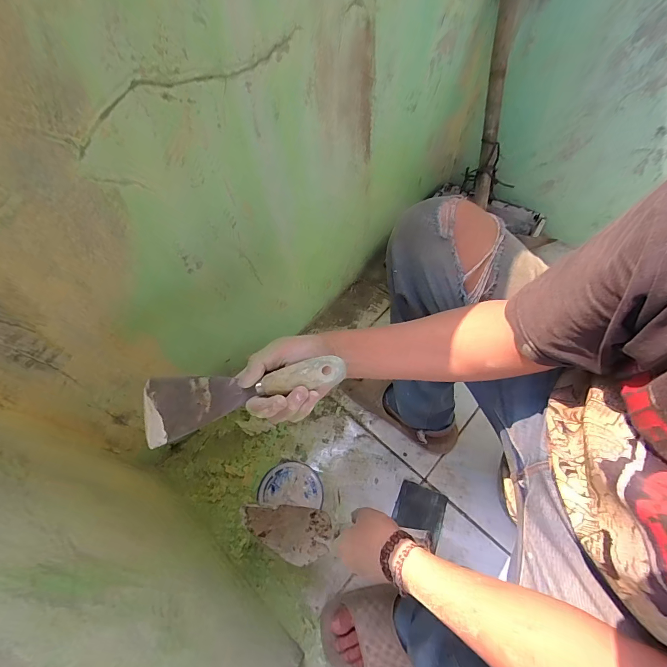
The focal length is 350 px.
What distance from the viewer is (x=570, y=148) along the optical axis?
2.825 feet

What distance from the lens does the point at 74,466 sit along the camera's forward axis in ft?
1.438

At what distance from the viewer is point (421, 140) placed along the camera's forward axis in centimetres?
84.4

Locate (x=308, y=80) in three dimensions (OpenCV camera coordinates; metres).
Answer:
(-0.033, -0.339, 0.469)

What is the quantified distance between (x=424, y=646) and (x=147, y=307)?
1.869 feet

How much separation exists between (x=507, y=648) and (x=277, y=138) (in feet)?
1.986

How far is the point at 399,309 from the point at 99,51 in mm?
405

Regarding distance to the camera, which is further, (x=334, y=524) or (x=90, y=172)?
(x=334, y=524)

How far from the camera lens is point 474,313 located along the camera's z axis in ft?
1.232

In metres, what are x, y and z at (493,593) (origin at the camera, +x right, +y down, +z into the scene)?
(0.144, 0.233, 0.314)

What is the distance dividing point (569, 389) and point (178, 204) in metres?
0.495

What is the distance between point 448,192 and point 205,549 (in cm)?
103.4

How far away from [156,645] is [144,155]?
0.464 meters

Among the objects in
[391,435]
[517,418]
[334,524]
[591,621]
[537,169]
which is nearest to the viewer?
[591,621]

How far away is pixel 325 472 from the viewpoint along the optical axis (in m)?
0.687

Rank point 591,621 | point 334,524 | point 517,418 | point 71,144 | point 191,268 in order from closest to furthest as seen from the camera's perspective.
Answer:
point 591,621
point 71,144
point 517,418
point 191,268
point 334,524

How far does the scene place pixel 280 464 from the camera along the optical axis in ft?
2.284

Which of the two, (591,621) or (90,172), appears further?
(90,172)

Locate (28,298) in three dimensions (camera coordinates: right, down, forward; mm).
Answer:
(-315, -36, 362)

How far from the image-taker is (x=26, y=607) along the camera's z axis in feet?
0.760

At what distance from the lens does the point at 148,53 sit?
326 mm

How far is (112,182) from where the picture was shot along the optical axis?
36.3 centimetres

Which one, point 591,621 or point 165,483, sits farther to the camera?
point 165,483
